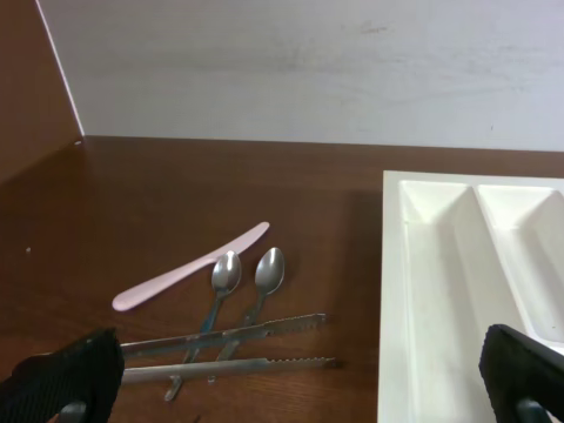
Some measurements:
Q: what is distance between point (241, 248) and point (193, 32)
Give it in centimeters. Round it. Leave out the unit.
A: 36
Q: Find the distance between point (241, 248) and the camera. Give it in centimeters. Round it. Leave out the unit.
A: 40
Q: From where this photo was taken, how far away is point (193, 32)? Give it in centimeters. Round it. Leave out the unit.
A: 58
